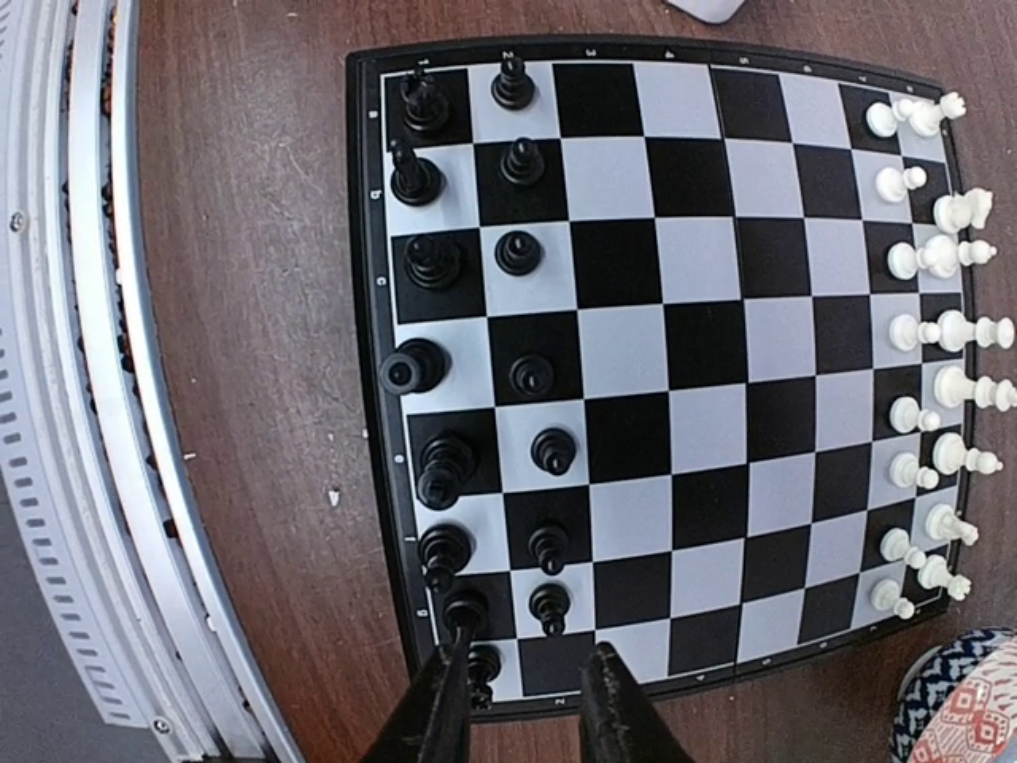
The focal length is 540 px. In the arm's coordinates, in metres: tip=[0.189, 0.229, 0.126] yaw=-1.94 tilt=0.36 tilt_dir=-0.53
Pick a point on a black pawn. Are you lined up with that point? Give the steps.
Black pawn: at (520, 159)
Going straight down, the gripper lands at: (507, 512)
Gap right in the image ≈ 0.006 m
Gap up in the image ≈ 0.119 m
Image right, in the arm's axes = (cos(yaw), sin(yaw)) = (cos(-1.94), sin(-1.94)) = (-0.361, -0.933)
Image up, in the arm's axes = (-sin(yaw), cos(yaw)) = (0.933, -0.361)
Move = gap right × image right + gap up × image up = 0.006 × (-0.361, -0.933) + 0.119 × (0.933, -0.361) = (0.109, -0.049) m
New position = tip + move = (0.189, 0.229) + (0.109, -0.049) = (0.298, 0.180) m
Distance to move = √(0.109² + (-0.049)²) = 0.120 m
Lined up (within 0.02 m)? 0.120 ≥ 0.02, so no
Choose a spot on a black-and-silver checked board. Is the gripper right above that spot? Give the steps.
Black-and-silver checked board: at (711, 298)
Going straight down, the gripper lands at: (507, 512)
Gap right in the image ≈ 0.076 m
Gap up in the image ≈ 0.077 m
Image right, in the arm's axes = (cos(yaw), sin(yaw)) = (cos(-1.94), sin(-1.94)) = (-0.361, -0.933)
Image up, in the arm's axes = (-sin(yaw), cos(yaw)) = (0.933, -0.361)
Move = gap right × image right + gap up × image up = 0.076 × (-0.361, -0.933) + 0.077 × (0.933, -0.361) = (0.044, -0.099) m
New position = tip + move = (0.189, 0.229) + (0.044, -0.099) = (0.233, 0.130) m
Distance to move = √(0.044² + (-0.099)²) = 0.108 m
Lined up (within 0.02 m)? 0.108 ≥ 0.02, so no
